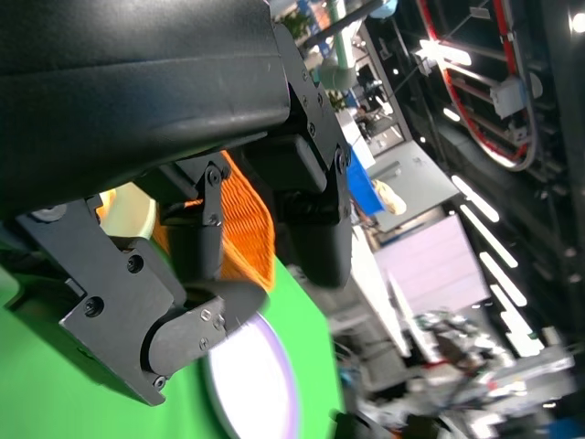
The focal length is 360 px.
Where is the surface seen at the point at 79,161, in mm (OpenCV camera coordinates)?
(-39, -10, 63)

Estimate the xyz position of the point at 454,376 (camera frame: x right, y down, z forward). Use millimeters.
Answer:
(1028, 1028, 2353)

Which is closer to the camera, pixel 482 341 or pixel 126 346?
pixel 126 346

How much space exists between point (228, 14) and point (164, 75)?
0.03 meters

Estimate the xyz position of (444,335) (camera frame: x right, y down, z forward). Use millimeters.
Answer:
(1061, 835, 2605)

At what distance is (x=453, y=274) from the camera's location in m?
4.29

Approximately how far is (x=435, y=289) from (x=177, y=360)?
463.5 centimetres

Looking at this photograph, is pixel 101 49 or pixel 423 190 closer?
pixel 101 49

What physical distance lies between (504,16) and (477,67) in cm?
87.1

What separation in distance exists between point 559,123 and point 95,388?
4133 mm

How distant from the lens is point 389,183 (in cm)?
156.5

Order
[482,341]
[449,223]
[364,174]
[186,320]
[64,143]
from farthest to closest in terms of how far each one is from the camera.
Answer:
[449,223]
[482,341]
[364,174]
[186,320]
[64,143]

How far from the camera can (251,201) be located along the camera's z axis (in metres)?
0.60

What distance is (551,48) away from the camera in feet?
9.03

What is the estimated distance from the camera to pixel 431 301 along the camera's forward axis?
4400 millimetres

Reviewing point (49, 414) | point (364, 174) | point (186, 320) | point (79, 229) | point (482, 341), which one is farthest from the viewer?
point (482, 341)

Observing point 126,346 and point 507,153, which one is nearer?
point 126,346

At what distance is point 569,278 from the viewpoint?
4131 mm

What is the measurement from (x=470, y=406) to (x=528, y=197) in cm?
276.6

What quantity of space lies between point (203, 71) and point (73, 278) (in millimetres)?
57

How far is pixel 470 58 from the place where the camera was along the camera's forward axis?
377.6 cm

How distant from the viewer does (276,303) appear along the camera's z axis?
67.7cm

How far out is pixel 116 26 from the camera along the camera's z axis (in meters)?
0.06
